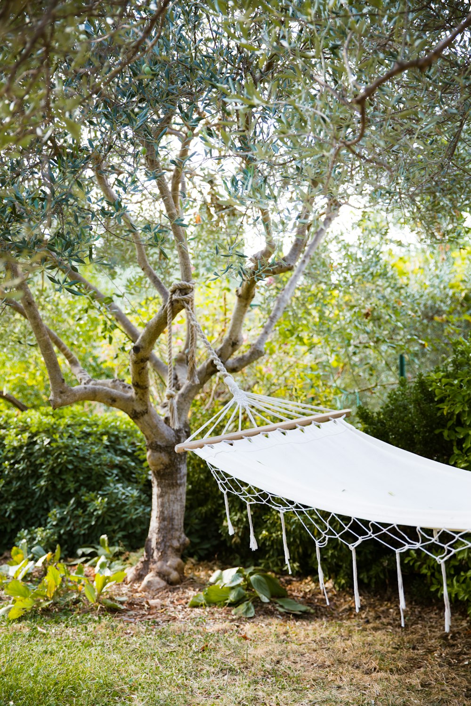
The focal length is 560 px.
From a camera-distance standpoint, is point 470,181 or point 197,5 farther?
point 470,181

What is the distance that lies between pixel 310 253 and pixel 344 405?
1.35 meters

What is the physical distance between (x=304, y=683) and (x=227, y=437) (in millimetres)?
1032

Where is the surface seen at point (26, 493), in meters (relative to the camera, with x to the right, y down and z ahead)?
(-1.58, 1.06, 4.25)

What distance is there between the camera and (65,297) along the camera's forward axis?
4.84m

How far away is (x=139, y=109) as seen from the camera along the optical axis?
6.73 ft

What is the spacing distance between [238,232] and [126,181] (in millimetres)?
511

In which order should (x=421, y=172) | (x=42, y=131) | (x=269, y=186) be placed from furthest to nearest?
(x=421, y=172), (x=269, y=186), (x=42, y=131)

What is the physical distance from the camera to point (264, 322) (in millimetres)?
4465

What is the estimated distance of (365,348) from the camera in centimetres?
465

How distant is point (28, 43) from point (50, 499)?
364 cm

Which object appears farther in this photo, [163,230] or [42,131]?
[163,230]

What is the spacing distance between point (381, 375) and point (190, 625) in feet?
12.2

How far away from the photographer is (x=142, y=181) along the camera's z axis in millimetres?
2467

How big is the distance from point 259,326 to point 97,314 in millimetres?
1312

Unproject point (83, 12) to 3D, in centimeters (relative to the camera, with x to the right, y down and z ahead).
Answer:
(-33, -73, 121)

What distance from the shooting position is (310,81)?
1.89 meters

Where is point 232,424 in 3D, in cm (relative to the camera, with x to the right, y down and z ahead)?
(-2, 51, 400)

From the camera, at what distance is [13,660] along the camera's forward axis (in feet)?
7.71

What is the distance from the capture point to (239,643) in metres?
2.62

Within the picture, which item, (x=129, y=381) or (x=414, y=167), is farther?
(x=129, y=381)

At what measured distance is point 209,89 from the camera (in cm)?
210

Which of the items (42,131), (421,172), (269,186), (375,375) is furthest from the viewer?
(375,375)
